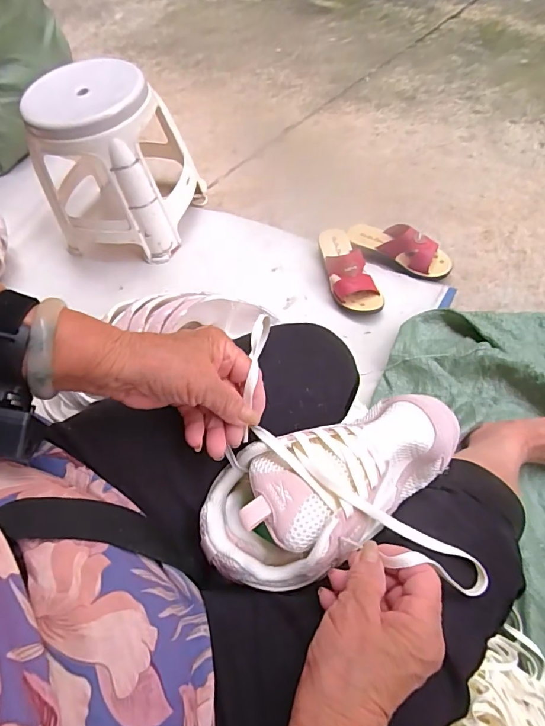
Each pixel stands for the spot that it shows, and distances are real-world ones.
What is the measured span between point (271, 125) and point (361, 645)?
134.6 centimetres

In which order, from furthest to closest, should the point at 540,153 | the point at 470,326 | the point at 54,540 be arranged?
the point at 540,153, the point at 470,326, the point at 54,540

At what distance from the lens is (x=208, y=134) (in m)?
1.237

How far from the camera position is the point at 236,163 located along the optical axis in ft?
3.852

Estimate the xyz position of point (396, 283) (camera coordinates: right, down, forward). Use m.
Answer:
(0.254, -0.163, 0.880)

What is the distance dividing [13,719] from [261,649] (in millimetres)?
173

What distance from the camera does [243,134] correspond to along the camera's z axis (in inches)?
48.26

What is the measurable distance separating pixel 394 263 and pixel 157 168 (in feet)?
2.220

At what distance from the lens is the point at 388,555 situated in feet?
0.917

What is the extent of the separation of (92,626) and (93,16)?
92.99 inches

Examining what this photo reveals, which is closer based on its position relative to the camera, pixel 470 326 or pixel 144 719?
pixel 144 719

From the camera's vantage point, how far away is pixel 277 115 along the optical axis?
1297 mm

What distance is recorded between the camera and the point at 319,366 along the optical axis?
402 mm

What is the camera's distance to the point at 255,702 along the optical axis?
0.261m

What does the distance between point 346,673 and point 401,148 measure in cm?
120.4

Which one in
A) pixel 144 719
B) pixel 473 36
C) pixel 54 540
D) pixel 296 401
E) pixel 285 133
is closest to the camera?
pixel 144 719

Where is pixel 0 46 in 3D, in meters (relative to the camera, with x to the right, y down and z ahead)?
(-0.646, -0.753, 1.022)

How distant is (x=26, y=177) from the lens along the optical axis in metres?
1.191

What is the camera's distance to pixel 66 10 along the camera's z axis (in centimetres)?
180.3

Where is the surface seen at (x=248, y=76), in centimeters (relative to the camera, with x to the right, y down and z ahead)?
(-7.8, -92.6, 139.0)

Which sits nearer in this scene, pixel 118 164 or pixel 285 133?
pixel 118 164

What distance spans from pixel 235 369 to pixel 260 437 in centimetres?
5.8

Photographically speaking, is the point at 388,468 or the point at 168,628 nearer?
the point at 168,628
